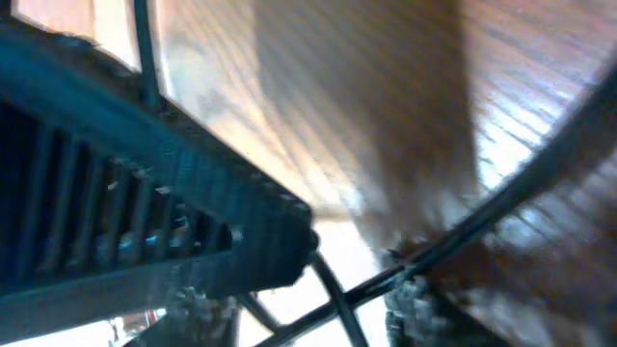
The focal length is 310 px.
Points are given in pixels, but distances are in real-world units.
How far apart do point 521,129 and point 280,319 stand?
14.0cm

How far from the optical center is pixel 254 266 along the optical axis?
65 millimetres

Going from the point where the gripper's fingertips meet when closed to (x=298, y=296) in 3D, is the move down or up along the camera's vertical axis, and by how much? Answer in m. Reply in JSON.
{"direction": "down", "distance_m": 0.021}

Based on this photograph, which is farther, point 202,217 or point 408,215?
point 408,215

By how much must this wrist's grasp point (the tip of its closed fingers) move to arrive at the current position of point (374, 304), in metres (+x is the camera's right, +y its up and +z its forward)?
(0.023, -0.008, 0.007)

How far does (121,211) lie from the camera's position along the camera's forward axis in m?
0.06

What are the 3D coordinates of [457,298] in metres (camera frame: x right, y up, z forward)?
(0.038, -0.032, 0.079)

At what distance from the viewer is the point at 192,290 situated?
0.210ft

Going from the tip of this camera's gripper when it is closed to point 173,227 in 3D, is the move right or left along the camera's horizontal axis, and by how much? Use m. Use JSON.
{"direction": "left", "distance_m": 0.026}

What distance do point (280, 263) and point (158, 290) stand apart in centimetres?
2.5

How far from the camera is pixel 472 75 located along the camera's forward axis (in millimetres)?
69

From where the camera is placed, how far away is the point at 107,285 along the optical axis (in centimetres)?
5.9

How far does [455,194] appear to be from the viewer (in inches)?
2.97

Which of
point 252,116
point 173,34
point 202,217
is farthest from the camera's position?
point 173,34

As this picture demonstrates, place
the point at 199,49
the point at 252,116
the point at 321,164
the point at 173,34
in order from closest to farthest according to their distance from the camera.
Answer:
1. the point at 321,164
2. the point at 252,116
3. the point at 199,49
4. the point at 173,34

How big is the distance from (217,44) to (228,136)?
51 mm

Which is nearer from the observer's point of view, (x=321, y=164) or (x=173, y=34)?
(x=321, y=164)

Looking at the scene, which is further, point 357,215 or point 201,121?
point 201,121

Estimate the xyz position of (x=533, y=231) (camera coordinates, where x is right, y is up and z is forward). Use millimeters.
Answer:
(47, -12, 63)

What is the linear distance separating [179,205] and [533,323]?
7.7 centimetres

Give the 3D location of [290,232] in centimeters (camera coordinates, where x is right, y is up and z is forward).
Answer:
(-0.3, -1.3, 6.5)

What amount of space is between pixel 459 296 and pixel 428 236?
1.6 cm

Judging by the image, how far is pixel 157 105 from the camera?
0.06 metres

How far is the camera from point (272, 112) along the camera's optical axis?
13.7 centimetres

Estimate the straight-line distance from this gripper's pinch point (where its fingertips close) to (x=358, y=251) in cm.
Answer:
2.2

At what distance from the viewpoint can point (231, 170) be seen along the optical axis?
0.198ft

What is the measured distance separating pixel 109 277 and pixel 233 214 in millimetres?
26
